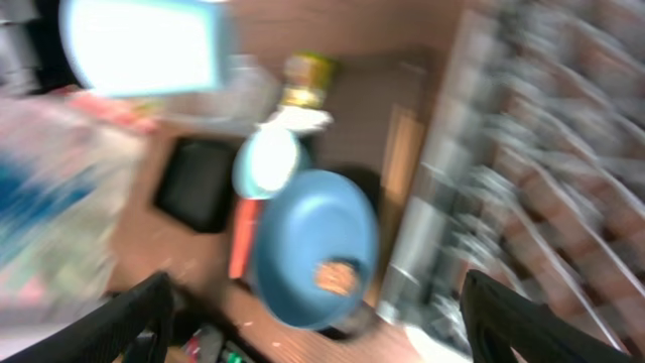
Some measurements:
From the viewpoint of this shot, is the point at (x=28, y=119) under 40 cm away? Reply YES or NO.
NO.
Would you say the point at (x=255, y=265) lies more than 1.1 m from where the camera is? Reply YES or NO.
NO.
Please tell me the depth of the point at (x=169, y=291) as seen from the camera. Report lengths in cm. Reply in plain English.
The point at (x=169, y=291) appears at a camera distance of 9.7 cm.
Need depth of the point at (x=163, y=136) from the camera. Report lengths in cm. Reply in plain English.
Relative to the camera, the point at (x=163, y=136) sits at a depth of 90.6 cm.
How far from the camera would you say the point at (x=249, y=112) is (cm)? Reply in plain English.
The point at (x=249, y=112) has a depth from the camera of 59.2 cm.
